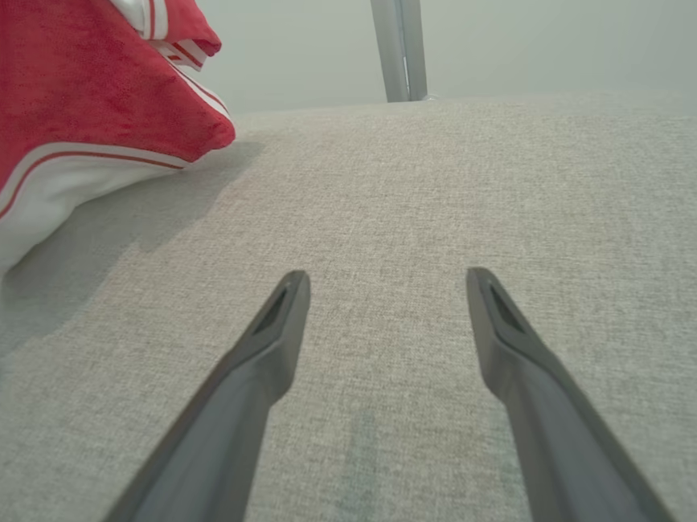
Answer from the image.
1. Which is the closer of the two, the surface at (267, 255) or the surface at (519, 353)?
The surface at (519, 353).
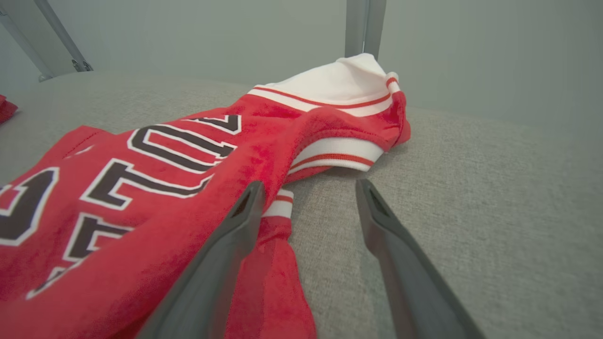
2. Which is the closer of the two, the surface at (59, 15) or the red cloth located at (142, 188)?
The red cloth located at (142, 188).
